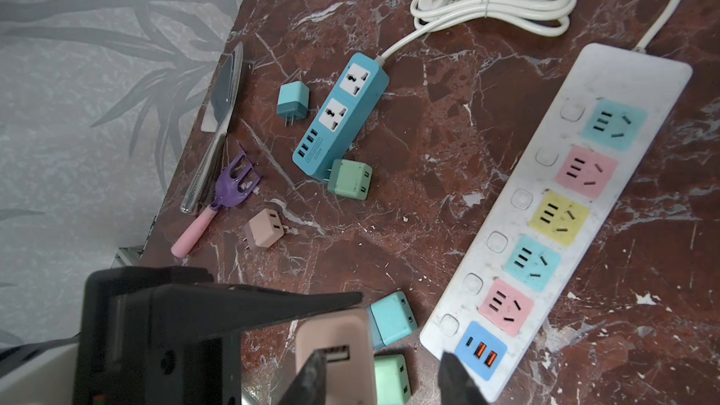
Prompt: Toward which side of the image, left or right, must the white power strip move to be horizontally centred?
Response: Left

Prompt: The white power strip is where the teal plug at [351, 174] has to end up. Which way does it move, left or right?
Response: Right

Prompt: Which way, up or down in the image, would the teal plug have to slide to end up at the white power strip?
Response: Up

